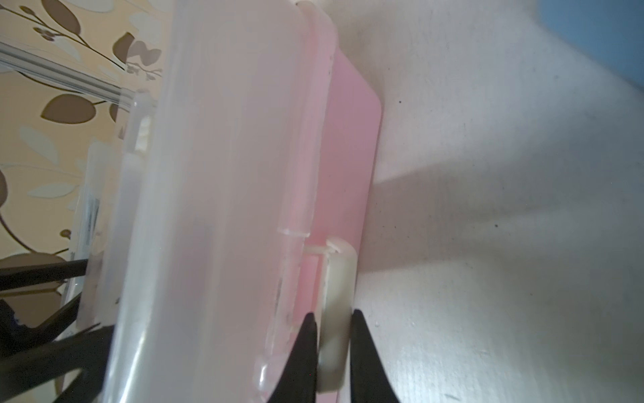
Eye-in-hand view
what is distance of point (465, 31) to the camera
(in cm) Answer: 13.4 centimeters
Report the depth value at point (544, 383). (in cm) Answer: 9.7 centimeters
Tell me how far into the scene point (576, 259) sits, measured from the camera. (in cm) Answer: 9.5 centimeters
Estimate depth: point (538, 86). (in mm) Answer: 109 millimeters
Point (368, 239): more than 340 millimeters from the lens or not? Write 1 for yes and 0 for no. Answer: 0
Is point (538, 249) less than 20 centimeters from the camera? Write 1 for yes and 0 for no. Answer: 1
